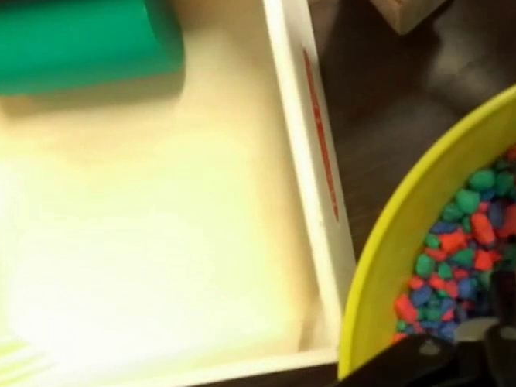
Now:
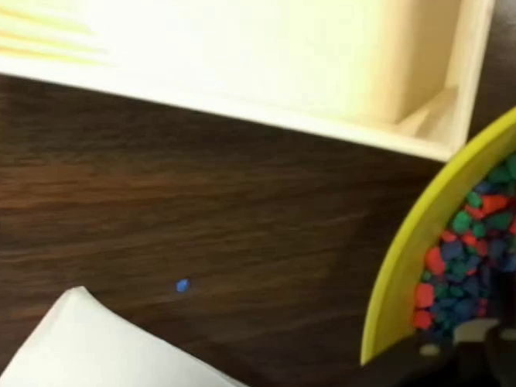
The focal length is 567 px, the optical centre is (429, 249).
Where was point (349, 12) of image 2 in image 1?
[227, 241]
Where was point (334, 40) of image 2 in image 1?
[222, 269]
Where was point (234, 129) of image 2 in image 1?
hidden
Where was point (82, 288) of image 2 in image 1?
out of view
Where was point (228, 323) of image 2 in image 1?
out of view
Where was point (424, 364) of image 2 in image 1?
on the gripper
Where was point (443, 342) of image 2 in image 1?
on the gripper
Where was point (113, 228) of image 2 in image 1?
out of view
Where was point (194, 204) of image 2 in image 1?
out of view
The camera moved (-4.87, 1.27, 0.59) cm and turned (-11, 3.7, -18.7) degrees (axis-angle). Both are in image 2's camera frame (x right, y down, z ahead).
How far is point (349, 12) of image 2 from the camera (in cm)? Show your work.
Same point in image 1: (227, 241)
Lens distortion: small
With the camera's turn undone = (227, 241) rotated by (11, -3.7, 18.7) degrees = (210, 56)
Parallax in x = 210 - 349 = -139 px
Pixels from centre = 210 - 429 = -219 px
Depth = (focal length * move right - pixels from centre * move ahead) / parallax = (567 * (-4.87) - (-219) * 0.59) / (-139) = (-2761.29 - (-129.21)) / (-139) = -2632.08 / (-139) = 18.9 cm
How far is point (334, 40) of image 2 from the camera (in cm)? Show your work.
Same point in image 1: (222, 269)
Lens distortion: small
With the camera's turn undone = (222, 269) rotated by (11, -3.7, 18.7) degrees = (197, 83)
Parallax in x = 197 - 334 = -137 px
Pixels from centre = 197 - 429 = -232 px
Depth = (focal length * move right - pixels from centre * move ahead) / parallax = (567 * (-4.87) - (-232) * 0.59) / (-137) = (-2761.29 - (-136.88)) / (-137) = -2624.41 / (-137) = 19.2 cm
